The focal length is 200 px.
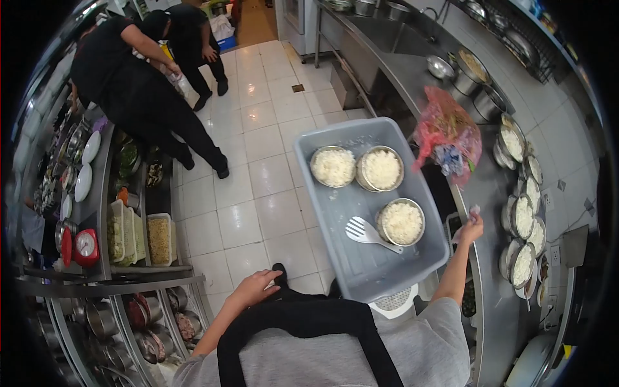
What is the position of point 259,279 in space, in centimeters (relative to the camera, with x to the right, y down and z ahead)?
(-11.5, 18.0, 42.0)

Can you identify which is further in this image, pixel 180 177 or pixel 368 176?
pixel 180 177

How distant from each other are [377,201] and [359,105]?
105.6cm

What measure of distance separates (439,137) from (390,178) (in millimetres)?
251

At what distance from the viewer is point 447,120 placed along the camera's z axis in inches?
19.80

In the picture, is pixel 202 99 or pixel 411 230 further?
pixel 202 99

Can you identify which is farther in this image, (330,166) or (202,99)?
(202,99)

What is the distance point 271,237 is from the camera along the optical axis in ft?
4.256

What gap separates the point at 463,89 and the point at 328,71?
1.345 metres

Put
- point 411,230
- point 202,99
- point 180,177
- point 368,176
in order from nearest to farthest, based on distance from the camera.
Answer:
point 411,230 < point 368,176 < point 180,177 < point 202,99

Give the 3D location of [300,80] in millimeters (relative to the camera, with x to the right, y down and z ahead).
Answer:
(-87, -1167, 1662)

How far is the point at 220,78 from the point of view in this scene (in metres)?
1.528

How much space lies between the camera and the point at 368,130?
73.8 centimetres

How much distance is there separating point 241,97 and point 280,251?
140.9cm

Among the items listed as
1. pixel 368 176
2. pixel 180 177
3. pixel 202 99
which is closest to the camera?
pixel 368 176

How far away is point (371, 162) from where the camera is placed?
699 mm

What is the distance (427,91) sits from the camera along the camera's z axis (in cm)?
60.5

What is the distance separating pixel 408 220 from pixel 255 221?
0.985 meters

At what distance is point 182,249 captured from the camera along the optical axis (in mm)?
1177

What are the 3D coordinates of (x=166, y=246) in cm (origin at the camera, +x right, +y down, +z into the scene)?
(-95.2, 29.8, 103.8)

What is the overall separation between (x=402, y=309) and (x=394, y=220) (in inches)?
20.35

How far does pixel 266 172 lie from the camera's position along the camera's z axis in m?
1.389

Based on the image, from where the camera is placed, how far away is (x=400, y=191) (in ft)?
2.499
